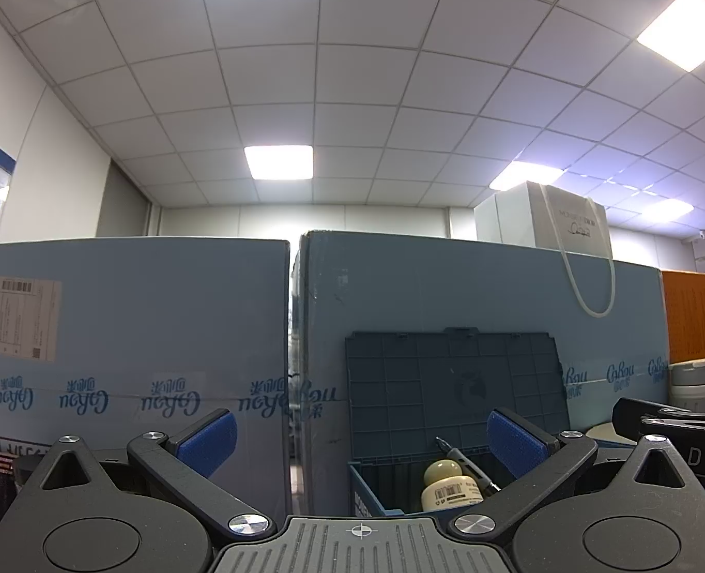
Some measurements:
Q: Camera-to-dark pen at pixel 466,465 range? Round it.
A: about 0.25 meters
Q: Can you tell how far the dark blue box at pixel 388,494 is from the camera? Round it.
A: about 0.26 meters
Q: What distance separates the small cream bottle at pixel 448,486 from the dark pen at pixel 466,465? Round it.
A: about 0.03 meters
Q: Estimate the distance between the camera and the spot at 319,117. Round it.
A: about 2.72 meters
